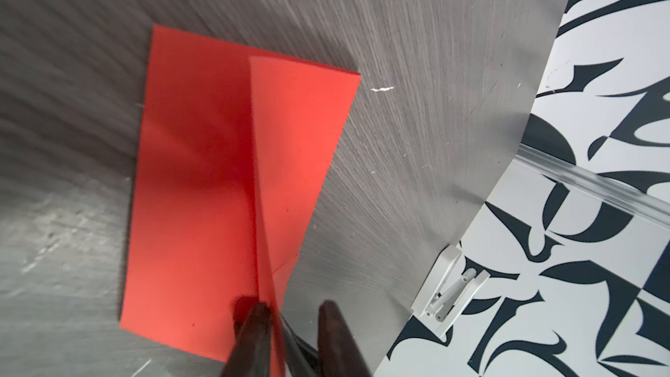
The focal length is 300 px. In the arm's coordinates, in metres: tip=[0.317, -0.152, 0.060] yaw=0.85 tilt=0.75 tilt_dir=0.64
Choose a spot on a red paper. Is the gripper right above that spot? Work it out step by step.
Red paper: pixel (247, 110)
Spot straight below the gripper: (219, 242)
Gap right in the picture ≈ 0.019 m
Gap up in the picture ≈ 0.046 m
Picture right, in the arm's axes = (cos(yaw), sin(yaw)) = (cos(0.85), sin(0.85)) = (0.660, 0.751)
Picture up, in the arm's axes = (-sin(yaw), cos(yaw)) = (-0.751, 0.660)
Move = gap right × picture right + gap up × picture up = 0.019 × (0.660, 0.751) + 0.046 × (-0.751, 0.660) = (-0.022, 0.045) m
Goal = tip + move = (0.317, -0.152) + (-0.022, 0.045) = (0.295, -0.107) m
Length of the move = √((-0.022)² + 0.045²) = 0.050 m
Lined up (within 0.02 m)? 0.050 ≥ 0.02, so no
